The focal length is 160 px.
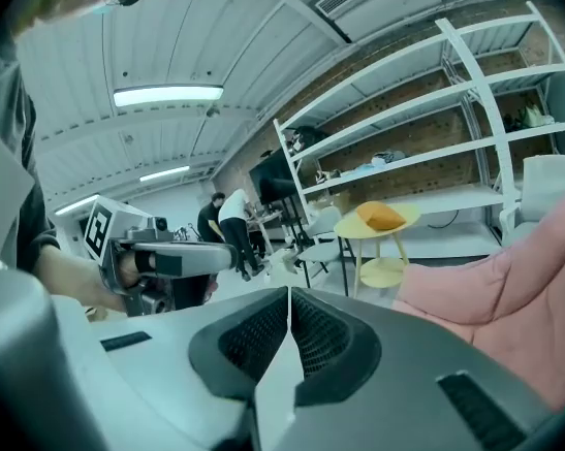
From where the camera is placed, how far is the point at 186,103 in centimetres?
184.9

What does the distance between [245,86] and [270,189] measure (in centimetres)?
181.8

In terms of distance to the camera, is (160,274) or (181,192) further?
(181,192)

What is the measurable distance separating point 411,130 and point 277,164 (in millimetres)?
1891

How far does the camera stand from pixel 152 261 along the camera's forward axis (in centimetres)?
13.4

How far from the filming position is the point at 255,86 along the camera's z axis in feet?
6.641

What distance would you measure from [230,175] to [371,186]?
3.980m

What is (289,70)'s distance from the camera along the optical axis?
181.6 cm

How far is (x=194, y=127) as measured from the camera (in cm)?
259.4

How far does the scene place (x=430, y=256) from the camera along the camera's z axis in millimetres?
1087

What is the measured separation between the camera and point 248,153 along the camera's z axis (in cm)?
353.9

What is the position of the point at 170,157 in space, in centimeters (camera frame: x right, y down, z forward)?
(-287.8, -168.7, 332.6)

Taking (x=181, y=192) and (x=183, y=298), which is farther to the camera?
(x=181, y=192)

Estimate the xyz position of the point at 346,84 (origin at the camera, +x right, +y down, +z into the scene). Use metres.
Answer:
(0.572, -1.274, 1.028)

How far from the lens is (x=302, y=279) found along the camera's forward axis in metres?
1.961

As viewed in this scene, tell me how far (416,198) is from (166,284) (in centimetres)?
199.6

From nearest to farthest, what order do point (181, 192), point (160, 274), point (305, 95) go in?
point (160, 274) → point (305, 95) → point (181, 192)

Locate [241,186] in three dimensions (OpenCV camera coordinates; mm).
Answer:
(-1180, -1103, 4287)

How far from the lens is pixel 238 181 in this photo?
4.315 m

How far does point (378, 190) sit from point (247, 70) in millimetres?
2527

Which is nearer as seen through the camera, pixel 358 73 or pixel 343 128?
pixel 358 73

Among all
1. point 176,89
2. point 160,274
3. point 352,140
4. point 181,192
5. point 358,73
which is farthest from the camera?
point 181,192

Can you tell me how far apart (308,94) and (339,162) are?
3.966 feet
